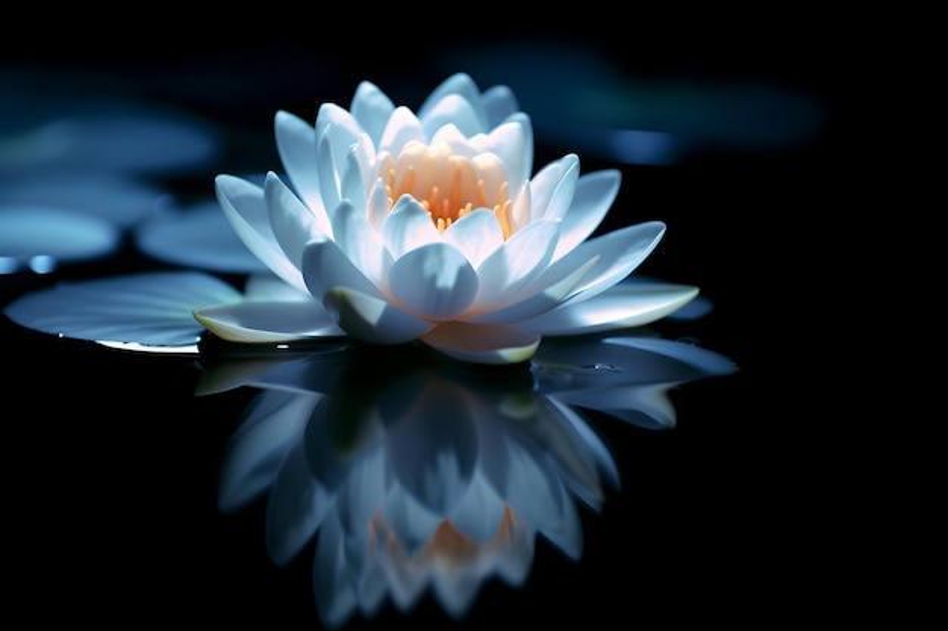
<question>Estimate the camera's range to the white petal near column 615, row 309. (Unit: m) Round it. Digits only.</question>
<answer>0.42</answer>
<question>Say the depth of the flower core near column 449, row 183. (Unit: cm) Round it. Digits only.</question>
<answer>40</answer>
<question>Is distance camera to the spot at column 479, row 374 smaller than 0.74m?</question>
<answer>yep</answer>
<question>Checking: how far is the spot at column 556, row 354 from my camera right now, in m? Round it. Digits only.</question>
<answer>0.41</answer>
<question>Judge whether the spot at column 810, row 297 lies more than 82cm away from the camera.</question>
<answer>nope</answer>
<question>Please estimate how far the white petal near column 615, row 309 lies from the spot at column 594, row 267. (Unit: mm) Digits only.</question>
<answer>14</answer>
